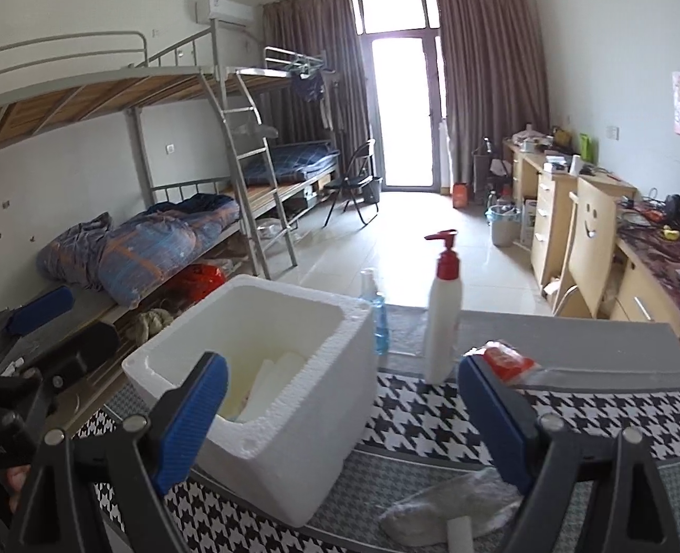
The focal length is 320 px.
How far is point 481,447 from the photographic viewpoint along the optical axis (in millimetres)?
298

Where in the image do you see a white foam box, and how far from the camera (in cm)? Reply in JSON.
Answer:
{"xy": [258, 384], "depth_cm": 31.6}

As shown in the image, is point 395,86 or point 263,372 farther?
point 395,86

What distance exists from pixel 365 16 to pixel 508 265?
3308 mm

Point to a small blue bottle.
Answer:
(379,315)

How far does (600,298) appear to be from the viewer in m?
0.822

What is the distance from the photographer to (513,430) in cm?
7.0

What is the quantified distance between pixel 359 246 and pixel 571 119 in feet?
7.488

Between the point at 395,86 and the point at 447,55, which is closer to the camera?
the point at 447,55

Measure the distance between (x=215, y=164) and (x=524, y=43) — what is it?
365.1 cm

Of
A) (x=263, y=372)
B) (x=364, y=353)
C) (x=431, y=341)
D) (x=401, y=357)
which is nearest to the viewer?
(x=364, y=353)

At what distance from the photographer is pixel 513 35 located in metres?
2.378

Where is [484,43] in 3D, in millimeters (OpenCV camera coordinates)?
(1584, -2529, 2570)

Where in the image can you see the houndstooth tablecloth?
(604, 415)

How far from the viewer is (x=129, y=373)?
22.7 centimetres

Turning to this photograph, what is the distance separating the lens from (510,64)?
2.577 m

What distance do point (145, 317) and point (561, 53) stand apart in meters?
3.893

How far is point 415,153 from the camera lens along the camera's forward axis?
11.962 feet

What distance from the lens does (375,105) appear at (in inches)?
136.31

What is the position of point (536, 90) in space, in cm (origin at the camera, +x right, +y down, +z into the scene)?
(214.1, -201.6, 258.7)

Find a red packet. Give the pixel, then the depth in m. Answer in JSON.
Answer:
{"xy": [504, 360], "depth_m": 0.376}
